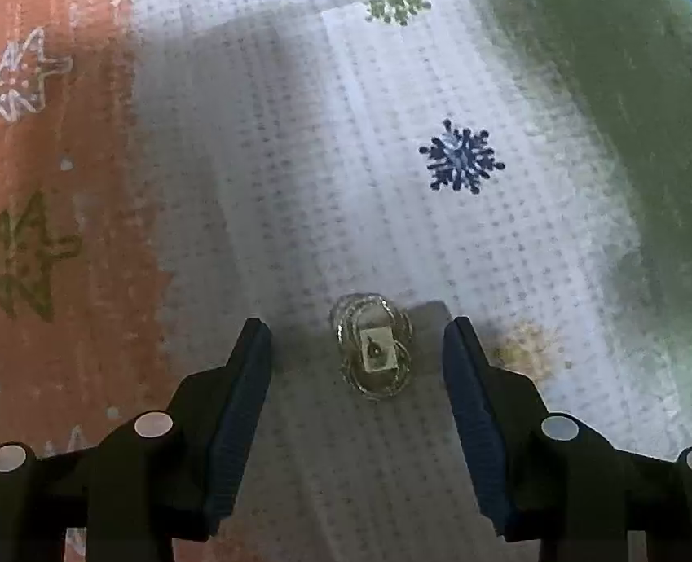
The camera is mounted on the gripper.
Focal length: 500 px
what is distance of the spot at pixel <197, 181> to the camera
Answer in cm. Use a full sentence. The z-distance from the camera to the spot at pixel <197, 181> is 13.1 cm.
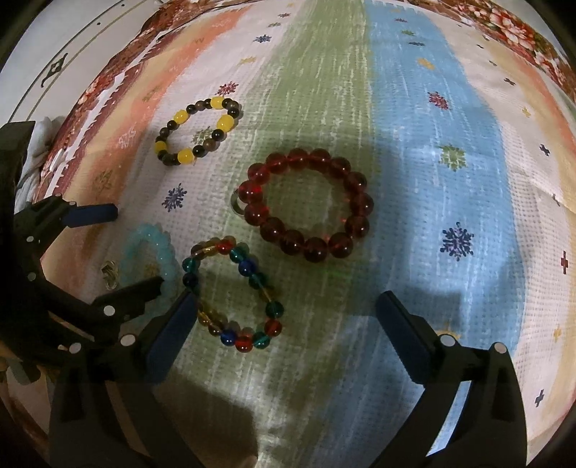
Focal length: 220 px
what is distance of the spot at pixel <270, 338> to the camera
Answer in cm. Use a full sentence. The z-distance from the camera to the spot at pixel <270, 338> is 10.7 cm.
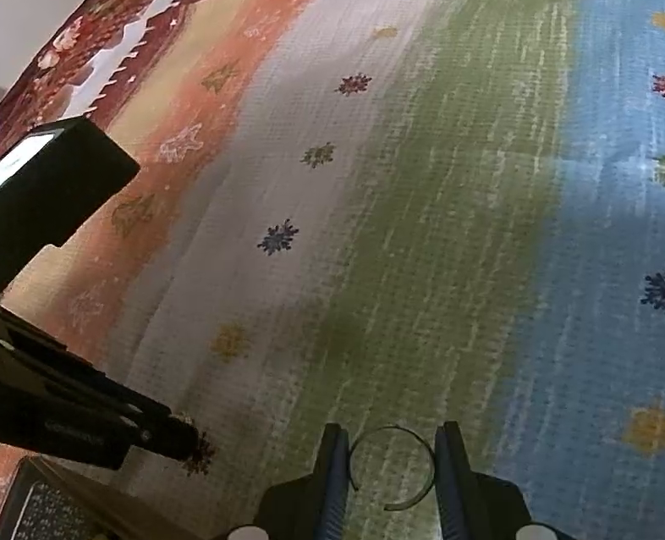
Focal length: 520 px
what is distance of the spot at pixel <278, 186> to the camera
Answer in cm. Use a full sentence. The z-distance from the camera to the spot at pixel <278, 186> is 29.7 cm.
